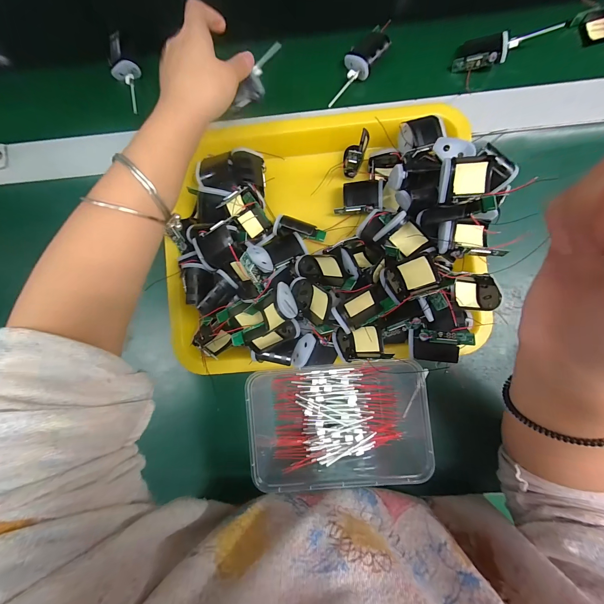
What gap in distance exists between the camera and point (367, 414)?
0.288 meters

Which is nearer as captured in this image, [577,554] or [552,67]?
[577,554]

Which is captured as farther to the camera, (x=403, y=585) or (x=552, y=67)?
(x=552, y=67)

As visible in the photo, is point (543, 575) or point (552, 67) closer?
point (543, 575)

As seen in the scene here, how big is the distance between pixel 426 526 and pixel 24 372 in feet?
0.987

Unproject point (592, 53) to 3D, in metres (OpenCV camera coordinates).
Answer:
(0.352, -0.302, 0.326)

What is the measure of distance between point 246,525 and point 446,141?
1.211 ft

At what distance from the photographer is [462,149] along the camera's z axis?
0.238m

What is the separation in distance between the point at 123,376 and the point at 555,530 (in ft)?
1.026

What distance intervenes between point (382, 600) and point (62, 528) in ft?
0.609

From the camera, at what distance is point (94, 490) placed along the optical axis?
144mm

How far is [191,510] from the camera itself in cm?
21.3

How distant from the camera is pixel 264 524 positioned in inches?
8.83

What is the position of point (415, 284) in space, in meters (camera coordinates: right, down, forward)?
(0.101, -0.016, 0.240)

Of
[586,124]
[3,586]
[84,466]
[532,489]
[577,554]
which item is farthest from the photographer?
[586,124]

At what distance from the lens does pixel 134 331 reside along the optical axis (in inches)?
12.62

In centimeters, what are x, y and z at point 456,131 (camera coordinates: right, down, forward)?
(16.0, -17.6, 27.8)

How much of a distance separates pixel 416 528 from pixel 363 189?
0.312m

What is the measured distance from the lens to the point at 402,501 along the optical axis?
247mm

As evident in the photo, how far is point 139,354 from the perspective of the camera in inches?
12.64

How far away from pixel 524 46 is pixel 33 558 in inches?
23.92

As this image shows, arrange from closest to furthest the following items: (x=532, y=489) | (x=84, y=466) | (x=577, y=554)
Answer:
(x=84, y=466) < (x=577, y=554) < (x=532, y=489)

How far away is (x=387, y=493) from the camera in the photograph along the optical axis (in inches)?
10.19
